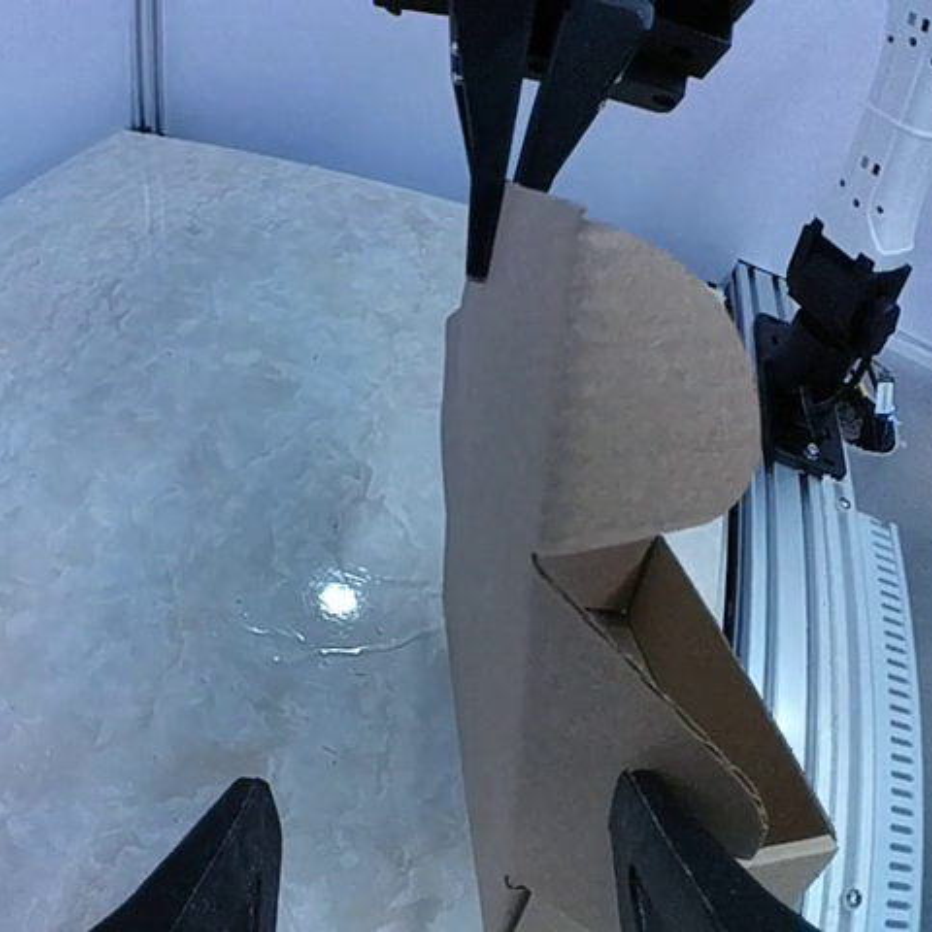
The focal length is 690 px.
where's the box @ (602, 426) from the tool tip, lateral vertical and depth
Answer in a sentence.

Go 2.2 centimetres right, 5.2 centimetres up and 2.2 centimetres forward.

